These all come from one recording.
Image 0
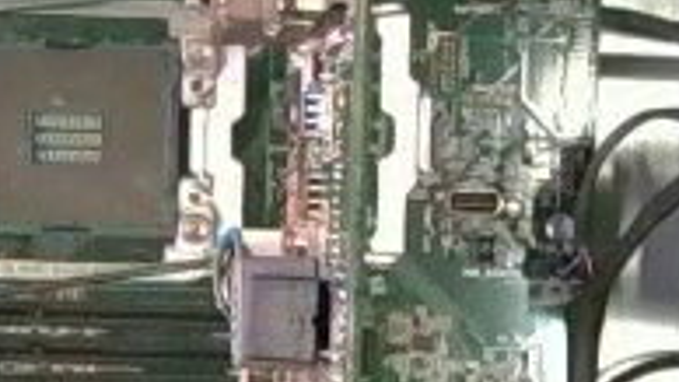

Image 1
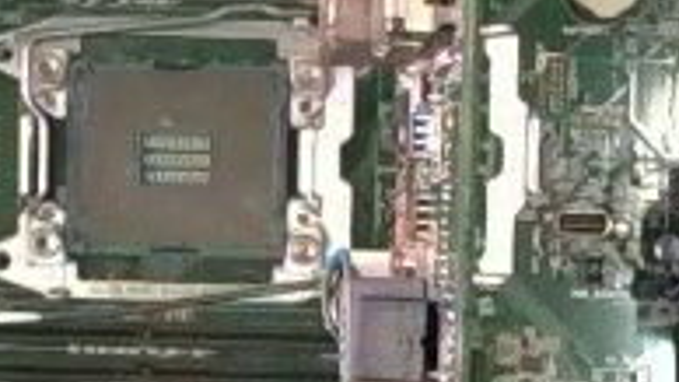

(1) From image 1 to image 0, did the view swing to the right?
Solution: yes
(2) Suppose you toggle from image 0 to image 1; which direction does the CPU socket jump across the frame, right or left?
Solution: right
